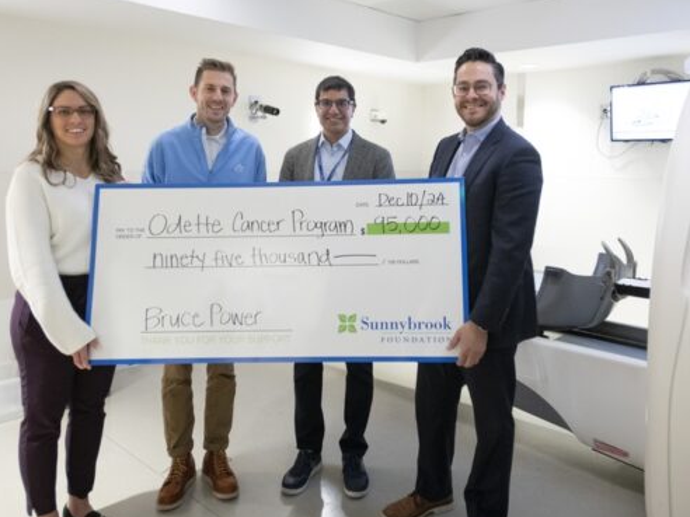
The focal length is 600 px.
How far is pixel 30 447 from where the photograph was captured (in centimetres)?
204

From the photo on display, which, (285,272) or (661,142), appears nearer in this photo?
(285,272)

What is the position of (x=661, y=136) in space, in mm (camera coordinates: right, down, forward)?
(2513, -970, 4568)

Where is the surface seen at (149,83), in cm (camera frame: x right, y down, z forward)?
(-137, -124, 436)

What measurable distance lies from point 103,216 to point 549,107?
462 centimetres

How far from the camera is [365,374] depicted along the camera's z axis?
2.46 m

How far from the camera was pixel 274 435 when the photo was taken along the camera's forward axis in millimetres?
3099

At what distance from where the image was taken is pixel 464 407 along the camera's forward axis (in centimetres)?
339

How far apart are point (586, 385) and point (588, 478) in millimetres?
565

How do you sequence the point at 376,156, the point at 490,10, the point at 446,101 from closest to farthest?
1. the point at 376,156
2. the point at 490,10
3. the point at 446,101

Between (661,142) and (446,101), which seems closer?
(661,142)

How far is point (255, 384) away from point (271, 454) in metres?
1.01

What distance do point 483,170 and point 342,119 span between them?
2.38 feet

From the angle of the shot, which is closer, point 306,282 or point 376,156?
point 306,282

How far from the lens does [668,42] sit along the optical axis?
411cm

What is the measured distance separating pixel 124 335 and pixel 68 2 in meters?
2.37

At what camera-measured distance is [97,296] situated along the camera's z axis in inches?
76.6

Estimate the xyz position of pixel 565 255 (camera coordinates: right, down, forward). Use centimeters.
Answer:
(207, -3, 548)

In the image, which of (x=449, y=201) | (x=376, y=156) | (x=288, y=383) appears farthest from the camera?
(x=288, y=383)

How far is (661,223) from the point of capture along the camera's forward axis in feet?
5.06

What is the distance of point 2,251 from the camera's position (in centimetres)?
384

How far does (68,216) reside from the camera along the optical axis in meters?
1.93

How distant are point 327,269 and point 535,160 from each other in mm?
722
